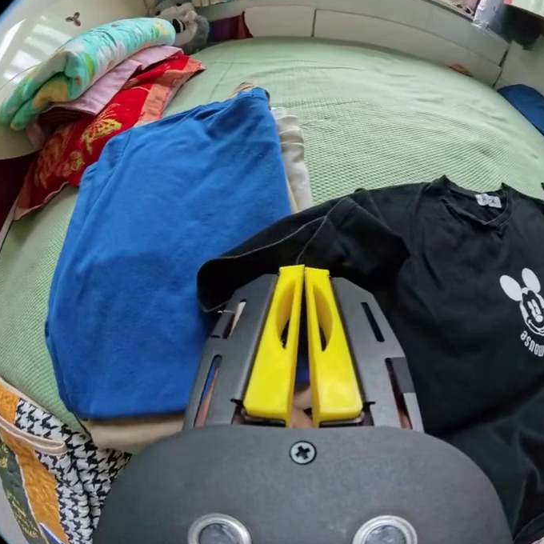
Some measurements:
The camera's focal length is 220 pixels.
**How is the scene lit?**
Bright, soft light

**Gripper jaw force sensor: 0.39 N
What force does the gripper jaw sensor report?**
0.39 N

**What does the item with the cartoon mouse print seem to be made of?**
It seems to be made of soft fabric.

**what is distance between the folded blue garment at x=160, y=237 and the spot at x=487, y=158
In centimeters, please.**
62.8

**Let me know the depth of the spot at x=223, y=342. In centimeters, please.**
8.2

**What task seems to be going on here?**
Clothes seem to be getting folded and stacked on a bed.

**Would you say the spot at x=119, y=281 sits under 10 centimeters away from the camera? Yes or no?**
No

**From where this photo was taken, how far away is the spot at x=406, y=465 in centimeters?**
3.6

